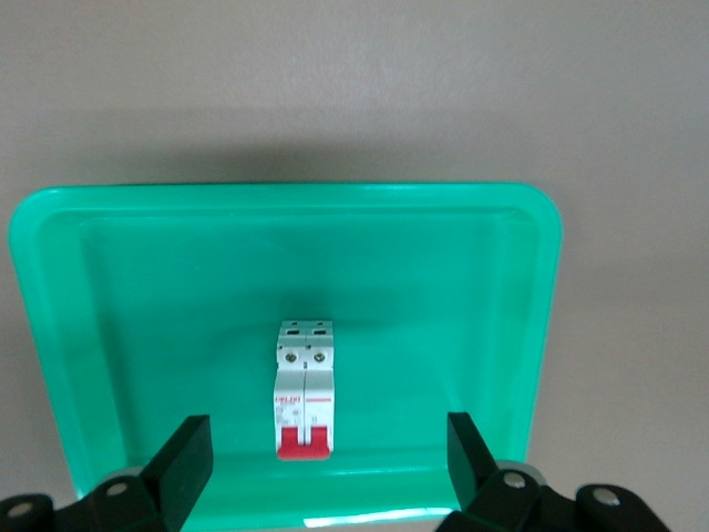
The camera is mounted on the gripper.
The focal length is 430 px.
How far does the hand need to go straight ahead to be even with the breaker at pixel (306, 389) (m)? Estimated 0.087 metres.
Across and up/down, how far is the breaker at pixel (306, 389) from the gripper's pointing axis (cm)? Move the gripper 1.8 centimetres left and 2.2 centimetres down.
